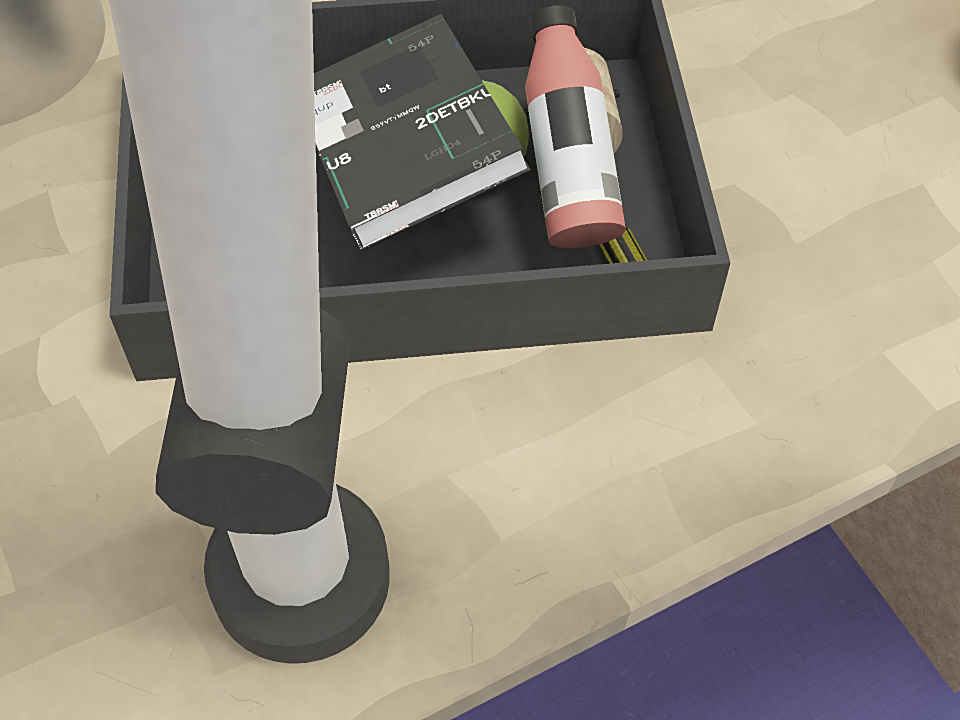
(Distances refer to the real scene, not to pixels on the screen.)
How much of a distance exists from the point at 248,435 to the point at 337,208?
0.39m

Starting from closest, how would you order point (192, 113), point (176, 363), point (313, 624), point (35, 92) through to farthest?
point (192, 113), point (313, 624), point (176, 363), point (35, 92)

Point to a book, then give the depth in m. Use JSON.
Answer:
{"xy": [409, 132], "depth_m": 0.852}

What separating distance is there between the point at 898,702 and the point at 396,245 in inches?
43.42

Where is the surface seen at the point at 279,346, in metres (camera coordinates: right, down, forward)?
(-0.080, -0.005, 0.526)

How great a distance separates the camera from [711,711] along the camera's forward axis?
168.3 cm

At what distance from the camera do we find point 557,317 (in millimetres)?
849

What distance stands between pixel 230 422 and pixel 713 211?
1.290 ft

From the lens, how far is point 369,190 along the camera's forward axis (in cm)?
82.7

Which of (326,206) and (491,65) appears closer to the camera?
(326,206)

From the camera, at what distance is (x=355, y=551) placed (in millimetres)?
756

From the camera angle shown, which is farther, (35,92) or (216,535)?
(35,92)

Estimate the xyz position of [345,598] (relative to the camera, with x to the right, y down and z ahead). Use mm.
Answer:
(-75, 133, 740)

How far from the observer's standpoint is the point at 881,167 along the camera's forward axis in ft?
3.15

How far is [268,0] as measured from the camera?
0.38 meters

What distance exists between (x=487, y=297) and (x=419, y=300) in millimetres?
42

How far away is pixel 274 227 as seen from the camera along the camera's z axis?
46.3 cm

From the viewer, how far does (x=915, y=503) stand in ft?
5.24
